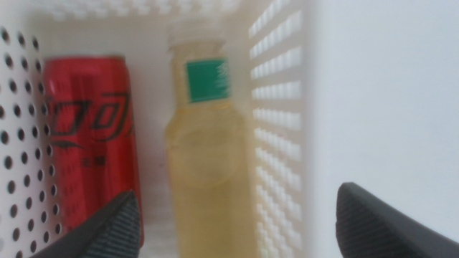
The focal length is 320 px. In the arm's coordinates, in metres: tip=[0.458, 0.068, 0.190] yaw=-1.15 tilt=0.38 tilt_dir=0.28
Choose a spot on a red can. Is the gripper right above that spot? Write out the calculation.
Red can: at (90, 136)
Spot straight below the gripper: (231, 174)
Offset right in the image ≈ -0.086 m
Offset up in the image ≈ 0.029 m
Image right, in the arm's axes = (cos(yaw), sin(yaw)) = (cos(-1.15), sin(-1.15)) = (0.408, -0.913)
Image up, in the arm's axes = (-sin(yaw), cos(yaw)) = (0.913, 0.408)
Move = offset right × image right + offset up × image up = -0.086 × (0.408, -0.913) + 0.029 × (0.913, 0.408) = (-0.009, 0.090) m
Target = tip + move = (0.458, 0.068) + (-0.009, 0.090) = (0.449, 0.158) m
Distance to move = √((-0.009)² + 0.090²) = 0.090 m
Lined up (within 0.02 m)? 0.090 ≥ 0.02, so no
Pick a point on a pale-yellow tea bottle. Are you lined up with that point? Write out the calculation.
Pale-yellow tea bottle: at (208, 158)
Spot straight below the gripper: (231, 174)
Offset right in the image ≈ -0.013 m
Offset up in the image ≈ 0.012 m
Image right, in the arm's axes = (cos(yaw), sin(yaw)) = (cos(-1.15), sin(-1.15)) = (0.408, -0.913)
Image up, in the arm's axes = (-sin(yaw), cos(yaw)) = (0.913, 0.408)
Move = offset right × image right + offset up × image up = -0.013 × (0.408, -0.913) + 0.012 × (0.913, 0.408) = (0.006, 0.017) m
Target = tip + move = (0.458, 0.068) + (0.006, 0.017) = (0.464, 0.085) m
Distance to move = √(0.006² + 0.017²) = 0.018 m
Lined up (within 0.02 m)? 0.018 < 0.02, so yes
